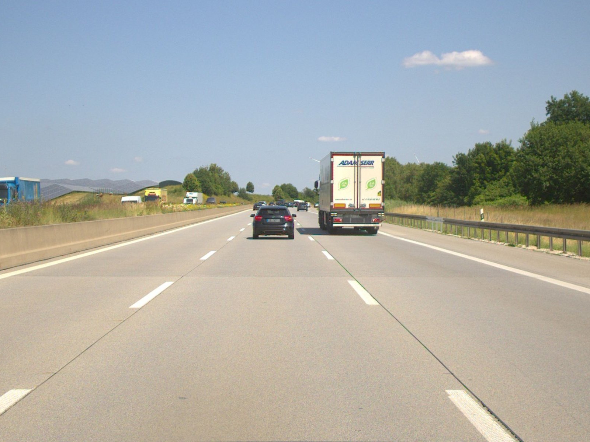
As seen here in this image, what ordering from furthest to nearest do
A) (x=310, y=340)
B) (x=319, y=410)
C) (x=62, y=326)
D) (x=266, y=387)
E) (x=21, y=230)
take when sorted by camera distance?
(x=21, y=230) → (x=62, y=326) → (x=310, y=340) → (x=266, y=387) → (x=319, y=410)

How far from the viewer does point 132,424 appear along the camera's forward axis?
877 cm

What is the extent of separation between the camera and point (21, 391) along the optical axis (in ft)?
33.9

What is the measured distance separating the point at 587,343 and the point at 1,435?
7.64 metres

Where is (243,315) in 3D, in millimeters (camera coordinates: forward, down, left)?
(17341, 1288, 701)

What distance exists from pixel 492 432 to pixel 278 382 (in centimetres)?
279

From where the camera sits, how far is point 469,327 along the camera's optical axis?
51.7ft

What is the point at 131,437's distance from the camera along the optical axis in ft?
27.5

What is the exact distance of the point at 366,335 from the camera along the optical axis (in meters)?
14.7

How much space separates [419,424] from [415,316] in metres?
8.32

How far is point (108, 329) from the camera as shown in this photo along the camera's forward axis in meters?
15.4

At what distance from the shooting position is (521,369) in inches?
467

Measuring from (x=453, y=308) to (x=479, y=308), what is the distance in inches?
16.5

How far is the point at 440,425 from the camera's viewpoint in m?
8.79

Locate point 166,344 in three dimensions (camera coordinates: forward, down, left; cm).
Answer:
(1376, 134, 140)

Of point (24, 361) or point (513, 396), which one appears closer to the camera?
point (513, 396)

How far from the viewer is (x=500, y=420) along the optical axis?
905 cm

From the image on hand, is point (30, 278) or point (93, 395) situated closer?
point (93, 395)

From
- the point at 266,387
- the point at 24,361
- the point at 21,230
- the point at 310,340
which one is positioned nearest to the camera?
the point at 266,387

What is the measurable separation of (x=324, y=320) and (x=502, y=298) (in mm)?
4853

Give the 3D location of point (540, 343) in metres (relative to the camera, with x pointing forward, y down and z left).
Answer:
(14.02, 1.35, -2.71)

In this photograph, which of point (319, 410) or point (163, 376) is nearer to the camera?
point (319, 410)

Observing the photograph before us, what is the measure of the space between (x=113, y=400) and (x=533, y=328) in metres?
7.32
